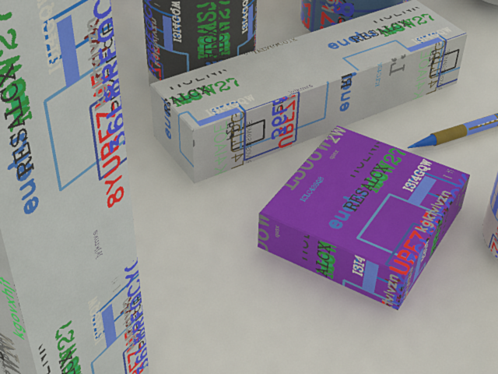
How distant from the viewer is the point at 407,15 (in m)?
0.525

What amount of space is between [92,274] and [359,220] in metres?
0.156

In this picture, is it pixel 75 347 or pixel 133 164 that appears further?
pixel 133 164

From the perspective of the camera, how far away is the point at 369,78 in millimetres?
486

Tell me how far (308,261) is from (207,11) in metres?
0.156

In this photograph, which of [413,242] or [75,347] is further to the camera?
[413,242]

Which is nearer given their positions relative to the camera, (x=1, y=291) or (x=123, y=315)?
(x=1, y=291)

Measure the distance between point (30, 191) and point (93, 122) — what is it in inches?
1.17

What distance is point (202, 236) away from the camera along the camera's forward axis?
42.8 centimetres

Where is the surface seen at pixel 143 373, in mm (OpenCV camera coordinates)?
(-46, 81, 360)

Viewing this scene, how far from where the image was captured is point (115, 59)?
10.09 inches

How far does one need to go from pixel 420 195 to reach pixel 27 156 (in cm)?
23.3

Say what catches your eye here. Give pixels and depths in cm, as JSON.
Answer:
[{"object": "box", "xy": [363, 214], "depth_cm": 40.6}]

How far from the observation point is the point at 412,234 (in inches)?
15.61

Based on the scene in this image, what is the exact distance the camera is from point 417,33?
509 millimetres

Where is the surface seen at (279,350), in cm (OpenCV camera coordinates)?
(1.4, 7.4, 37.5)

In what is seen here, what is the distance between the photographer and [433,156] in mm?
481

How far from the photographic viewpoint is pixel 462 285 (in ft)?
1.332
